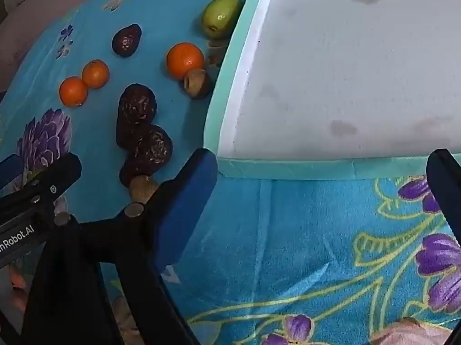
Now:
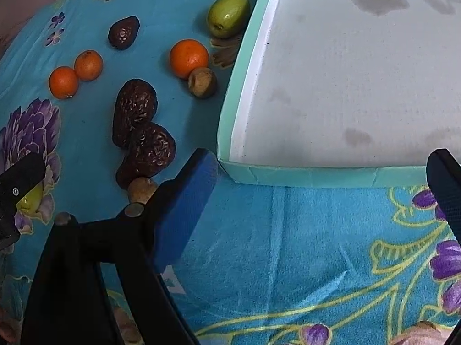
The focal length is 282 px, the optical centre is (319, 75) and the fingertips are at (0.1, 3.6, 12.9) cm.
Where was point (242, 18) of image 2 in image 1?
[233, 18]
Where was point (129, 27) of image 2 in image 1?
[131, 35]
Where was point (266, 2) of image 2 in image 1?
[256, 0]
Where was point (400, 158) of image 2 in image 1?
[386, 148]
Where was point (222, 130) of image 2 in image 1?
[209, 127]
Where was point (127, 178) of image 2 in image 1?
[128, 177]
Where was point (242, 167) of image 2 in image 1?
[226, 161]
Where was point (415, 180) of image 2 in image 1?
[402, 171]
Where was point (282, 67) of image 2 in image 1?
[272, 63]
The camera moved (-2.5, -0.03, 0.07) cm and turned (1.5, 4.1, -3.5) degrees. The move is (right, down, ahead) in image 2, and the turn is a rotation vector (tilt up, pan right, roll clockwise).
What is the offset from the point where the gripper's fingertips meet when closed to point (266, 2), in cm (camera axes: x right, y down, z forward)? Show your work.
In image 1: (256, 0)
Lens distortion: small
Corrected for the turn = (256, 0) rotated by (-1.5, -4.1, 3.5) degrees = (240, 2)
Parallax in x = 240 - 266 = -26 px
Pixels from centre = 240 - 319 = -79 px
Depth = (focal length * move right - pixels from centre * move ahead) / parallax = (282 * (-2.5) - (-79) * 0.07) / (-26) = (-705 - (-5.53)) / (-26) = -699.47 / (-26) = 26.9 cm
Right of the camera ~ -5.3 cm
Down from the camera ~ -7.3 cm
From the fingertips = (right, down, depth) - fingertips = (-5.3, -7.3, 26.9) - (0.1, 3.6, 12.9) = (-5.4, -10.9, 14.0) cm
Between the fingers? no
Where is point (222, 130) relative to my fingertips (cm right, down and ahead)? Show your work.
In image 1: (209, 127)
Lens distortion: too large to triangulate
Estimated depth ~ 15.7 cm
Right of the camera ~ -5.7 cm
Down from the camera ~ 3.3 cm
From the fingertips = (right, down, depth) - fingertips = (-5.7, 3.3, 15.7) - (0.1, 3.6, 12.9) = (-5.8, -0.3, 2.8) cm
Between the fingers? no
